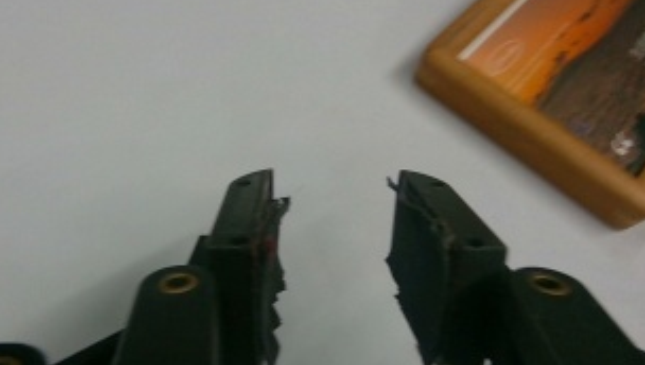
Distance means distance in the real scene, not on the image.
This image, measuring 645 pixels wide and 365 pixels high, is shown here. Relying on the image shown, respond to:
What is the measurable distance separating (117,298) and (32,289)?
24mm

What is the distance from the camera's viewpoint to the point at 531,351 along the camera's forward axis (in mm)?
64

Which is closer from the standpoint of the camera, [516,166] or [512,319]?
[512,319]

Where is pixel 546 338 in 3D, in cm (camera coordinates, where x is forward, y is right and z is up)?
(6.2, 2.9, -2.1)

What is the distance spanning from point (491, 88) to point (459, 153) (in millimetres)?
32

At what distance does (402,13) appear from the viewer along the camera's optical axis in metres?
0.27

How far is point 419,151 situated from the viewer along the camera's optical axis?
0.673ft

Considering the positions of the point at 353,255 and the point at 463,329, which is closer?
the point at 463,329

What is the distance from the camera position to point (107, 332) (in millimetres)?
125

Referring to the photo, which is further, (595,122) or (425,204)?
(595,122)

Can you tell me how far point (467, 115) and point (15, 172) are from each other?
0.19 metres

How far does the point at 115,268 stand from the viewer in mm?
137

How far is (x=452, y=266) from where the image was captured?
0.08 m

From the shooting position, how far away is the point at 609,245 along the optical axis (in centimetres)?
20.1

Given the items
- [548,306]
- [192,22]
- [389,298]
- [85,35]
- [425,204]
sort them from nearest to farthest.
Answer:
[548,306] → [425,204] → [389,298] → [85,35] → [192,22]

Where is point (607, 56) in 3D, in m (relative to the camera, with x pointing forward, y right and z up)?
(0.229, 0.136, 0.060)

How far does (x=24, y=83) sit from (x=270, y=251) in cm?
14.2

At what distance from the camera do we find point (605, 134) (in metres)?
0.21

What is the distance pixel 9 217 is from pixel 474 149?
187 millimetres

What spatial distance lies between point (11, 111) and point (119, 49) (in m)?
0.05

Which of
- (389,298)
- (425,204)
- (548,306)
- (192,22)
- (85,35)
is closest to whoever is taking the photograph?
(548,306)

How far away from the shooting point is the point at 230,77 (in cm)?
20.2

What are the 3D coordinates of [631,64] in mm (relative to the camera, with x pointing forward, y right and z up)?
(228, 145, 56)
